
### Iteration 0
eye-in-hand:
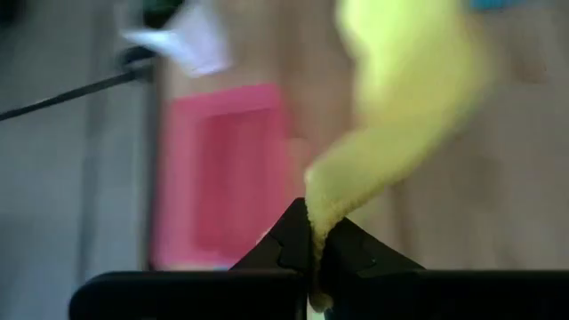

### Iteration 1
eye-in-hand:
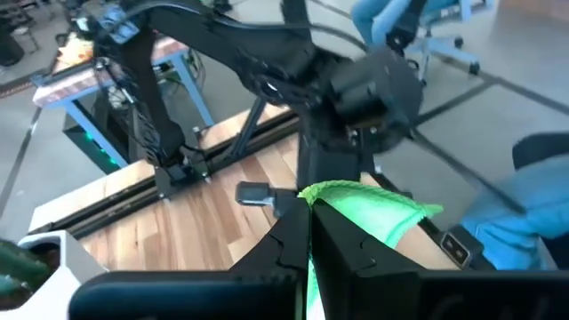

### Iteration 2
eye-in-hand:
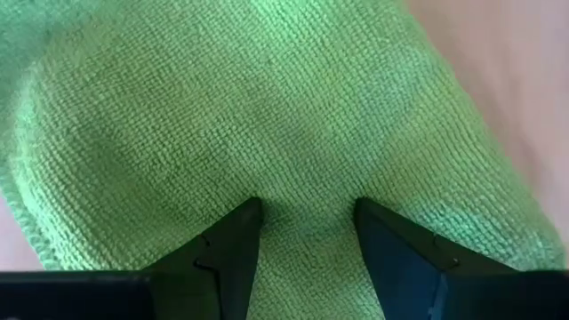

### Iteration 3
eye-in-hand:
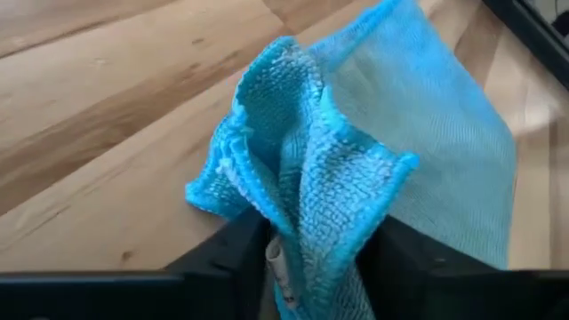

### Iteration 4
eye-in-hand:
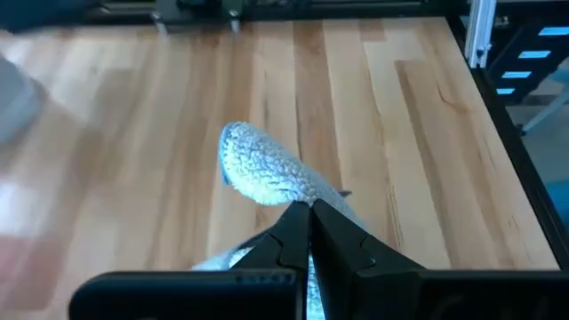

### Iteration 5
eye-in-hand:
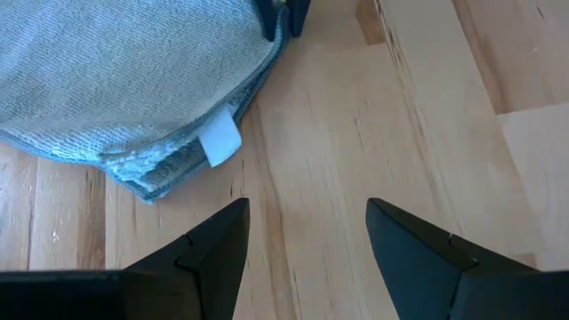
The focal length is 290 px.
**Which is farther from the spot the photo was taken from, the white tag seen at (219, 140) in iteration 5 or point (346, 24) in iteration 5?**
Point (346, 24) in iteration 5

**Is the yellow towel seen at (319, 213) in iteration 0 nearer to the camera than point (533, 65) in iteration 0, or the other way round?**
The yellow towel seen at (319, 213) in iteration 0

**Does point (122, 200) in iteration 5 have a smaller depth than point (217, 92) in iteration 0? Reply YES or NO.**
YES

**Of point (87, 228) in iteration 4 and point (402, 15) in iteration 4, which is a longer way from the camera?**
Point (402, 15) in iteration 4

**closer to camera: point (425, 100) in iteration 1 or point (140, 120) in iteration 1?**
Point (140, 120) in iteration 1

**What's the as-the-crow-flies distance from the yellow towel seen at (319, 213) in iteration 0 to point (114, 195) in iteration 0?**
Approx. 1842 mm

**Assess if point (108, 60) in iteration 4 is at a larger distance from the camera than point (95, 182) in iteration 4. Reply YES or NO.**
YES

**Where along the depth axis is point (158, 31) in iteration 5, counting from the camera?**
Approx. 179 mm

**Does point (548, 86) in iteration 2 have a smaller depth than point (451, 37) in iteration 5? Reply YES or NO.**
YES

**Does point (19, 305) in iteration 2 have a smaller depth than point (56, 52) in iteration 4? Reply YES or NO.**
YES

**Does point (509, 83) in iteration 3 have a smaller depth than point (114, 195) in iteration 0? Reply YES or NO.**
YES

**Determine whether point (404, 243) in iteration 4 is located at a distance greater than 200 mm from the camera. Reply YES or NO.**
YES

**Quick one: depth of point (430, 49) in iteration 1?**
Approx. 2254 mm

